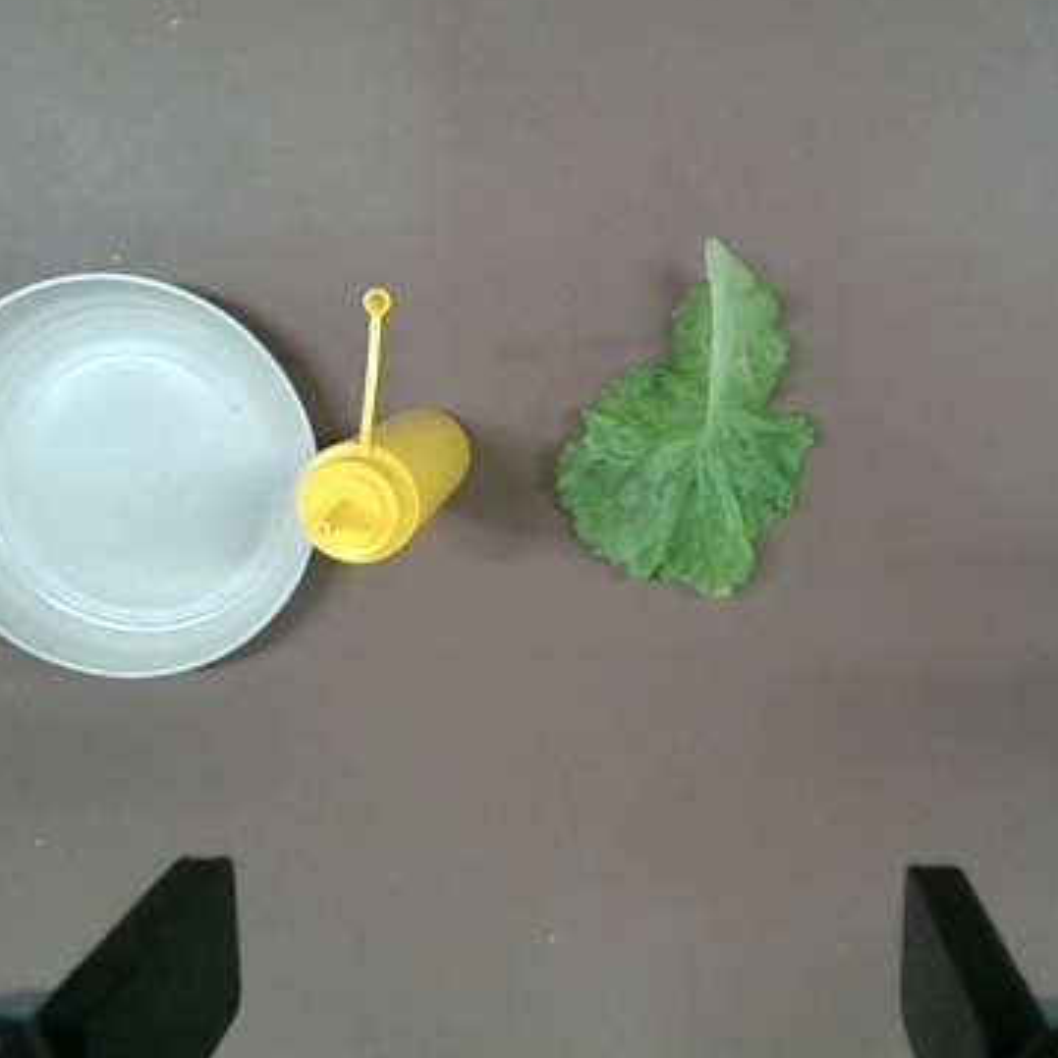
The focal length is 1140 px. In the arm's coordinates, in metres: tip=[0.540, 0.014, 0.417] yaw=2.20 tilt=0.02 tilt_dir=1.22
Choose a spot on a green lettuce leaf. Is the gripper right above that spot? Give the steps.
Green lettuce leaf: pixel (694, 437)
Where the gripper would land: (617, 491)
Offset right in the image ≈ 0.037 m
Offset up in the image ≈ 0.027 m
Image right, in the arm's axes = (cos(yaw), sin(yaw)) = (cos(2.20), sin(2.20)) = (-0.589, 0.808)
Image up, in the arm's axes = (-sin(yaw), cos(yaw)) = (-0.808, -0.589)
Move = offset right × image right + offset up × image up = 0.037 × (-0.589, 0.808) + 0.027 × (-0.808, -0.589) = (-0.044, 0.014) m
Goal = tip + move = (0.540, 0.014) + (-0.044, 0.014) = (0.496, 0.028) m
Distance to move = √((-0.044)² + 0.014²) = 0.046 m
Lined up (within 0.02 m)? 0.046 ≥ 0.02, so no
